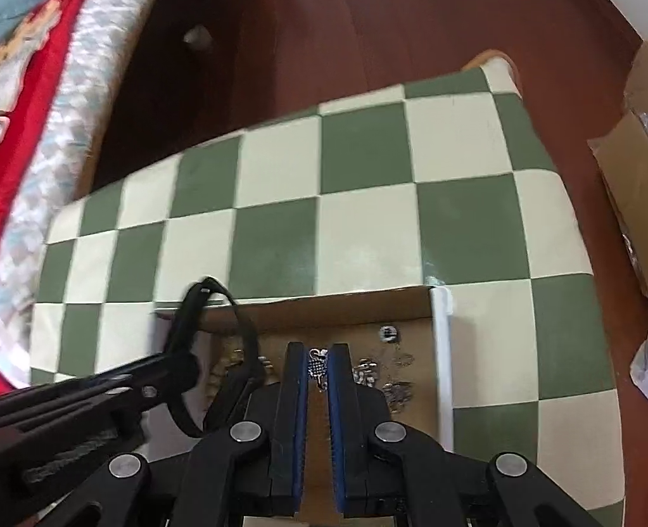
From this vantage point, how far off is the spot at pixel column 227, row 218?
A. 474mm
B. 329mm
B.
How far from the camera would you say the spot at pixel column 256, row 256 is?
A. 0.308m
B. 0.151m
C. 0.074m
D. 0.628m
A.
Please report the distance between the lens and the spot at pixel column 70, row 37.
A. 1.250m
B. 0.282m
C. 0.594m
C.
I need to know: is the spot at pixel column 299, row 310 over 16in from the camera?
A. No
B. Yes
A.
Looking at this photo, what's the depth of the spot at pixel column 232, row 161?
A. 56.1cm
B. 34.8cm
B.
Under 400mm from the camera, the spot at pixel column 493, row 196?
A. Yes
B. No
A.
